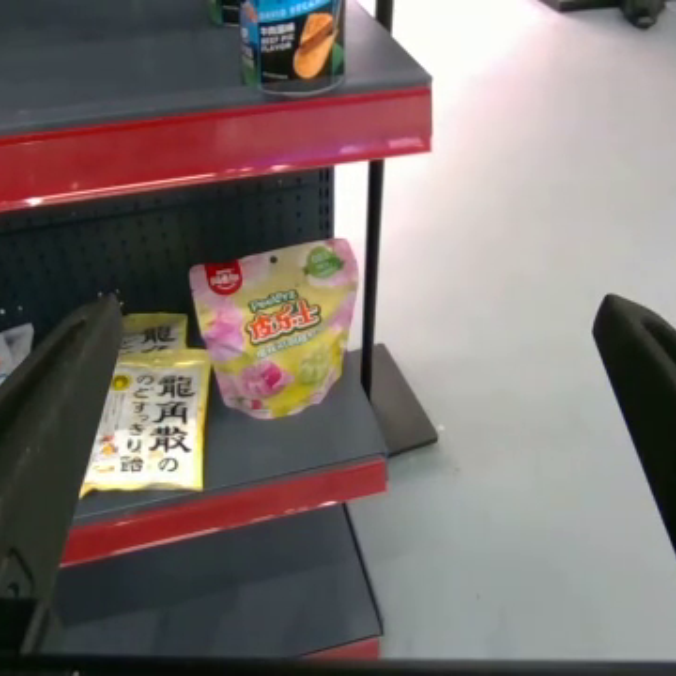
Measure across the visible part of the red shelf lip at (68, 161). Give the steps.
True span ≈ 3.8 cm
Endpoints: (65, 130), (73, 199)
Span in the image = √((73 − 65)² + (199 − 130)²) = 69 px
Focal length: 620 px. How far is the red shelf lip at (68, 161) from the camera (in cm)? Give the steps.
Distance = focal length × true span ÷ span in the image = 620 × 3.8 ÷ 69 = 34.1 cm
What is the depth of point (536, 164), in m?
2.17
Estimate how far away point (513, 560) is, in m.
1.19
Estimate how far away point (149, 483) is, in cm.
65.2
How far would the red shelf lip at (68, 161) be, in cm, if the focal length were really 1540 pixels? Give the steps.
Distance = focal length × true span ÷ span in the image = 1540 × 3.8 ÷ 69 = 84.8 cm
